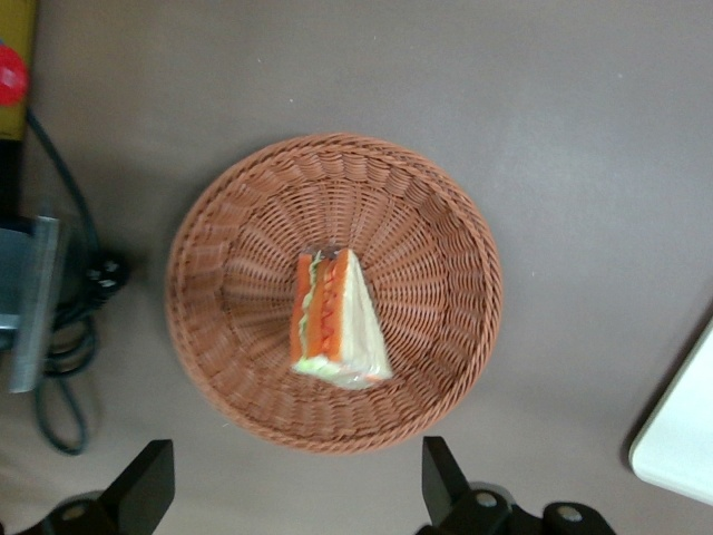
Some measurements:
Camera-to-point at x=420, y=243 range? The distance from the camera to the point at x=420, y=243 is 40.5 centimetres.
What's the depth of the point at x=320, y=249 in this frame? The camera sees the point at x=320, y=249 at a depth of 39.3 centimetres.
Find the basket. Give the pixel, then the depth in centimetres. x=446, y=280, 41.9 centimetres
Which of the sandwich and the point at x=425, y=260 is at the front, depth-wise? Of the sandwich and the point at x=425, y=260, nearest the camera position is the sandwich.
